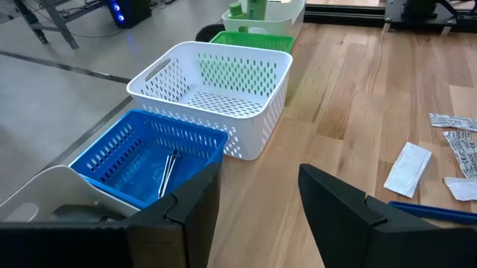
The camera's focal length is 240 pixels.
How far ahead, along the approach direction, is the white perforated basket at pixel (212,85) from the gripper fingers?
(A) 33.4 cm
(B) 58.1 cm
(A)

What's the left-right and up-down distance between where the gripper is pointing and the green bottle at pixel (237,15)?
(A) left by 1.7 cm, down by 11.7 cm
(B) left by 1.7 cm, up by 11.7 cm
(B)

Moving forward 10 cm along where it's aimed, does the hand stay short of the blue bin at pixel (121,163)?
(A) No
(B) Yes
(B)

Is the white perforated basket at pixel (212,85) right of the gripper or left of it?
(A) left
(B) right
(A)

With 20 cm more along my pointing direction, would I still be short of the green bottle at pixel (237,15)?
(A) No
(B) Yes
(B)

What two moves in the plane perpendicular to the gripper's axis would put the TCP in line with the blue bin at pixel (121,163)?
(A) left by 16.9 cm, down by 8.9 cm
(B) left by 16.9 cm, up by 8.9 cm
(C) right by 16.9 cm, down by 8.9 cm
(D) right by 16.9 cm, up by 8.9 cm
(A)

